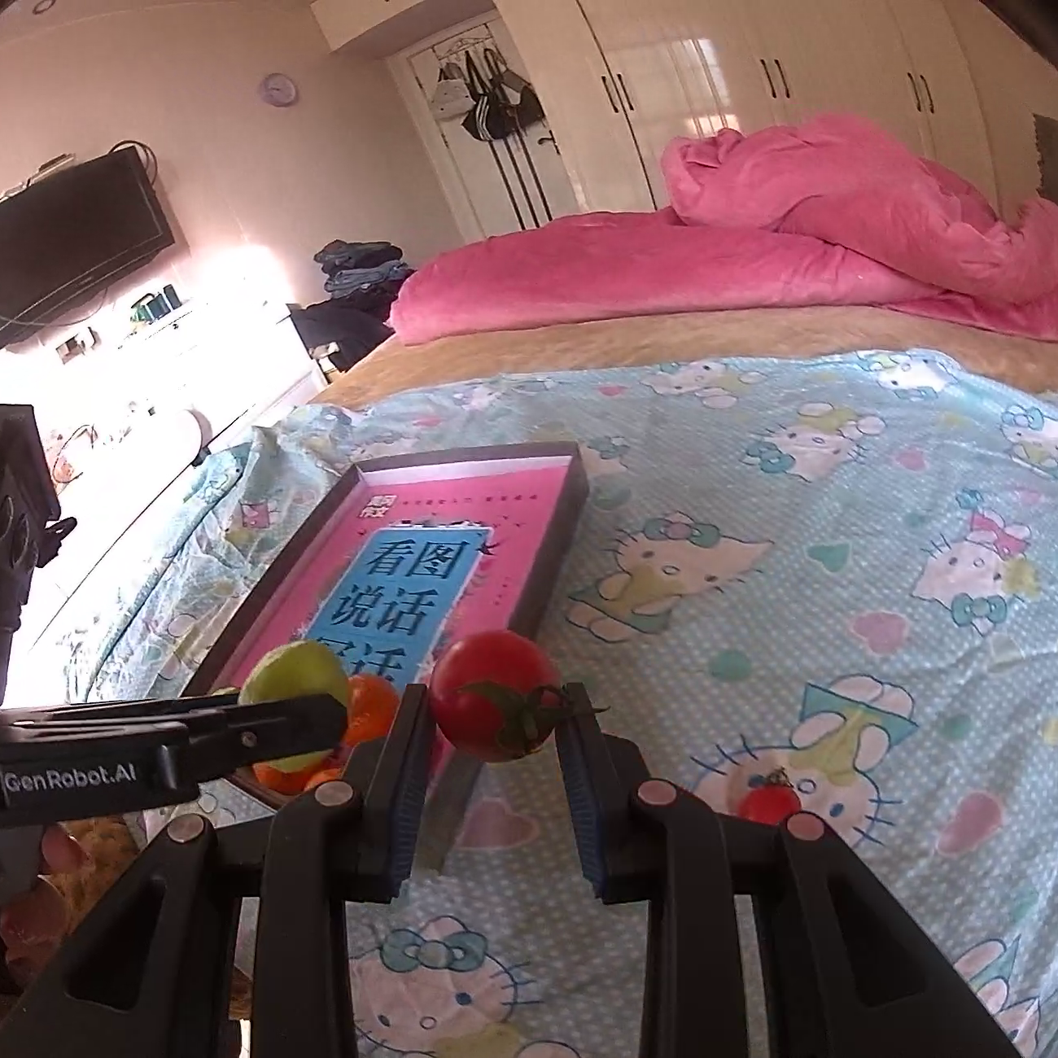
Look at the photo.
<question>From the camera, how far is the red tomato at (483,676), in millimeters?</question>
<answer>104 mm</answer>
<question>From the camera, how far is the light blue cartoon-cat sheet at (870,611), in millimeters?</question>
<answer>218 mm</answer>
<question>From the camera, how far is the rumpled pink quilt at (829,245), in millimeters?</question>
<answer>491 mm</answer>
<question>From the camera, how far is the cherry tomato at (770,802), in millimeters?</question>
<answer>164 mm</answer>
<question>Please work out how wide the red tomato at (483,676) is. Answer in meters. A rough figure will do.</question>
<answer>0.03 m</answer>
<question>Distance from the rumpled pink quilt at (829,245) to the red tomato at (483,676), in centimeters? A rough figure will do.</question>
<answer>79 cm</answer>
